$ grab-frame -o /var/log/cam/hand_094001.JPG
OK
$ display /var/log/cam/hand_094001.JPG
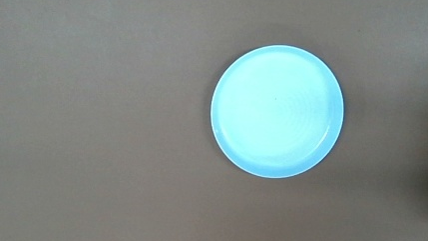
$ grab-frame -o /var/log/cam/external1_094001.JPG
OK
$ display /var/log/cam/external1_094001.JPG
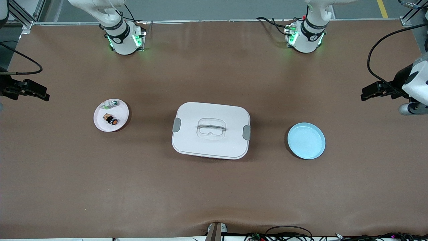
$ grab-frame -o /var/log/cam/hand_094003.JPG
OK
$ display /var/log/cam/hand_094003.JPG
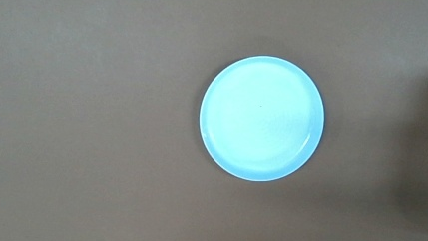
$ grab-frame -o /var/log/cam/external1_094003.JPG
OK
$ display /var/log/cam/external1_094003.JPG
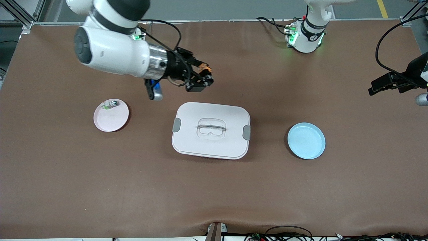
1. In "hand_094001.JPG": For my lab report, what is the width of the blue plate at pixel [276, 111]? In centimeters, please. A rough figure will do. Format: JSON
{"answer_cm": 19}
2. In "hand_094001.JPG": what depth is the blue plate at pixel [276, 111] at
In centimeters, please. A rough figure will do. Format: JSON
{"answer_cm": 55}
